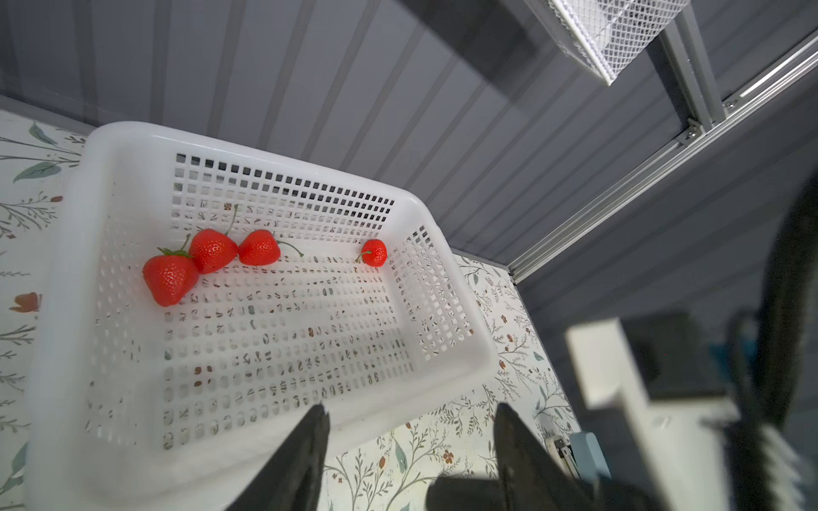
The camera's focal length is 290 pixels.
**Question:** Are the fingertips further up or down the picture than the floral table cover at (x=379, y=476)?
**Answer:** In the picture, the fingertips appear further up.

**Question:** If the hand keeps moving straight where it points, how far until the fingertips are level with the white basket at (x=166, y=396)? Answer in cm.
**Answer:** About 9.3 cm.

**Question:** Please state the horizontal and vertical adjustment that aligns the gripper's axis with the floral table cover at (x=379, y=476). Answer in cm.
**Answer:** Move 2.9 cm to the left and 22.7 cm down.

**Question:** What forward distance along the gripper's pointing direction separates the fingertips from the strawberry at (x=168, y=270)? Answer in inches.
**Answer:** Around 5.9 in to go.

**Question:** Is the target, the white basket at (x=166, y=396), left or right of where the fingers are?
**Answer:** The white basket at (x=166, y=396)? left.

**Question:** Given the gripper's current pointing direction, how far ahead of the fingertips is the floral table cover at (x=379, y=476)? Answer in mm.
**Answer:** Something like 101 mm.

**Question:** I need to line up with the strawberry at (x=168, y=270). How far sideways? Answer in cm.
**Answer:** Around 20.4 cm to the left.

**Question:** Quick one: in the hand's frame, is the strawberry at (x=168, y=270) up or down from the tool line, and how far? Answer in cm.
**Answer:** The up/down move of the end effector in its own frame that lines it up with the strawberry at (x=168, y=270) is 3.3 cm down.

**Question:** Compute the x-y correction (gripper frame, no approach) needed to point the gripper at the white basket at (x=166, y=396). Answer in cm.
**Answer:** In the gripper frame, pointing the fingers straight at the white basket at (x=166, y=396) calls for a shift of 19.1 cm to the left and 10.8 cm down.

